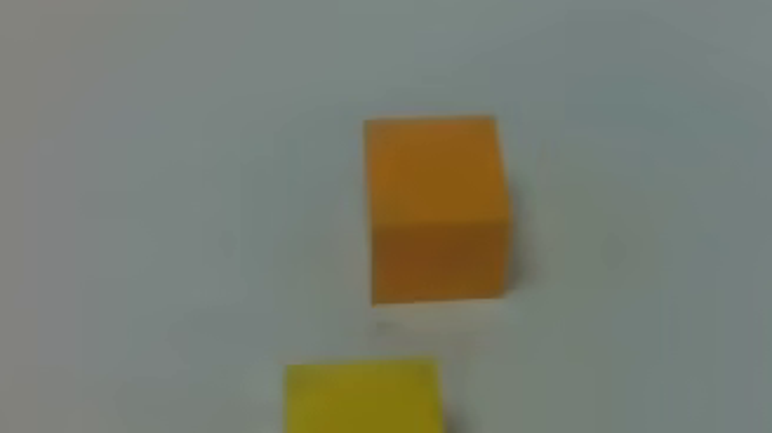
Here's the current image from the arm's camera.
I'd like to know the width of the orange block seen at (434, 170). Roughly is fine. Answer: roughly 40 mm
